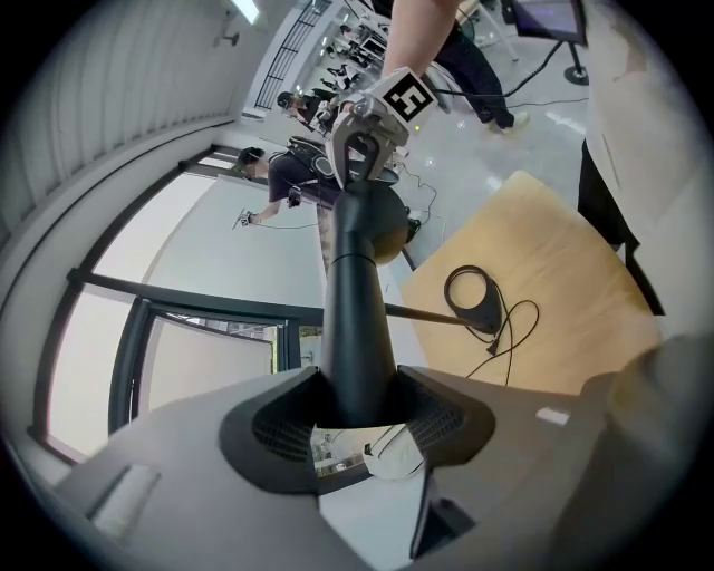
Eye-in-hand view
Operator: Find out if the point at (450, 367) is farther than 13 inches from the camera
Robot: Yep.
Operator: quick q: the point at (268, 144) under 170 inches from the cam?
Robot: Yep.
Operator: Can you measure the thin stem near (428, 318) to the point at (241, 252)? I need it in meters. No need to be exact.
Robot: Just about 1.32 meters.
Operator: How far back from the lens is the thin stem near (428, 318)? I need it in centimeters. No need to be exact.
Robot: The thin stem near (428, 318) sits about 21 centimeters away.
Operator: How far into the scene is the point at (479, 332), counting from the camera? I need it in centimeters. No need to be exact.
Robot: It's 41 centimeters away.
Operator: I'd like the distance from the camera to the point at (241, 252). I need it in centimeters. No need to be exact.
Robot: It's 109 centimeters away.
